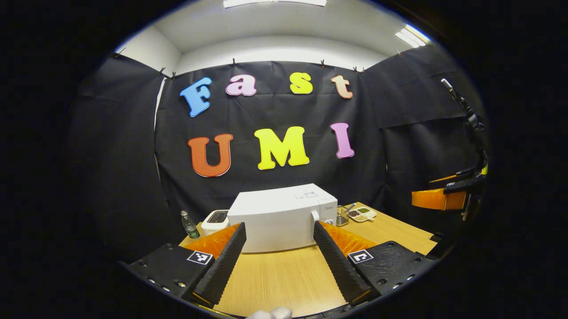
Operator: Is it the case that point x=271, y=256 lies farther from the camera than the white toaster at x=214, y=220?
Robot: no
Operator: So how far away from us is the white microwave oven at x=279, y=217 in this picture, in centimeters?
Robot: 44.4 cm
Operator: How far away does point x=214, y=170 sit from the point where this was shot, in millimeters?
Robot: 835 mm
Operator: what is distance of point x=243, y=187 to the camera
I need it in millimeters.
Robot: 878 mm
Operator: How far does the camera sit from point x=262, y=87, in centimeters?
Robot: 91.0 cm
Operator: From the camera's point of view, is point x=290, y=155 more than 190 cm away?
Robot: no
